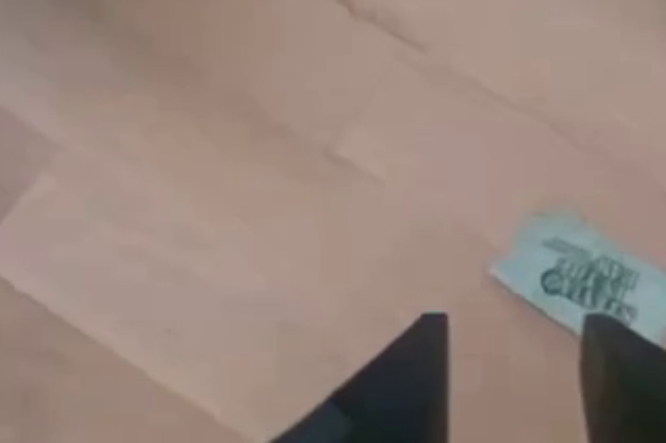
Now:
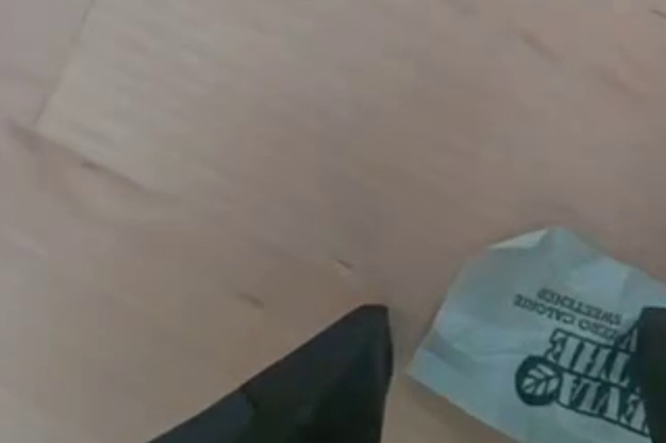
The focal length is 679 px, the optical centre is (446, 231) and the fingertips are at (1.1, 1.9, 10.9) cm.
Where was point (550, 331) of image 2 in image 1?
[557, 258]
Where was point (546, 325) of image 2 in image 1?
[555, 255]
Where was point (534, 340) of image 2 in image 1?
[549, 261]
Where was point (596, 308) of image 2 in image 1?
[580, 248]
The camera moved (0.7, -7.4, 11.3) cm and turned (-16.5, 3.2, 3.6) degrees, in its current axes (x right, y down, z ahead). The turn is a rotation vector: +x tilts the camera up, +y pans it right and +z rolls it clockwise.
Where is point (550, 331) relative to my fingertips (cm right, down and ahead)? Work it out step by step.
Match in image 1: (557, 258)
Lens distortion: small
Without the rotation = (557, 258) rotated by (16.5, -3.2, -3.6) degrees = (516, 53)
Shift in y = 53 - 331 = -278 px
Pixels from centre = 53 - 231 = -178 px
Depth = (focal length * move down - pixels from centre * move ahead) / shift = (679 * (-7.4) - (-178) * 11.3) / (-278) = (-5024.6 - (-2011.4)) / (-278) = -3013.2 / (-278) = 10.8 cm
Right of the camera = (x - centre x) * depth / focal length = (550 - 446) * 10.8 / 679 = 1.7 cm
Down from the camera = (y - centre y) * depth / focal length = (331 - 231) * 10.8 / 679 = 1.6 cm
From the fingertips = (right, down, depth) - fingertips = (1.7, 1.6, 10.8) - (1.1, 1.9, 10.9) = (0.6, -0.3, -0.1) cm
Is that point where the fingertips would close? yes
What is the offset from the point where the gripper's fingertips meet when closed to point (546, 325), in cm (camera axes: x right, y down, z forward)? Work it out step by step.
Match in image 1: (555, 255)
Lens distortion: small
Without the rotation = (555, 255) rotated by (16.5, -3.2, -3.6) degrees = (514, 50)
Shift in y = 50 - 325 = -275 px
Pixels from centre = 50 - 231 = -181 px
Depth = (focal length * move down - pixels from centre * move ahead) / shift = (679 * (-7.4) - (-181) * 11.3) / (-275) = (-5024.6 - (-2045.3)) / (-275) = -2979.3 / (-275) = 10.8 cm
Right of the camera = (x - centre x) * depth / focal length = (546 - 446) * 10.8 / 679 = 1.6 cm
Down from the camera = (y - centre y) * depth / focal length = (325 - 231) * 10.8 / 679 = 1.5 cm
From the fingertips = (right, down, depth) - fingertips = (1.6, 1.5, 10.8) - (1.1, 1.9, 10.9) = (0.5, -0.4, -0.1) cm
Is that point where the fingertips would close? yes
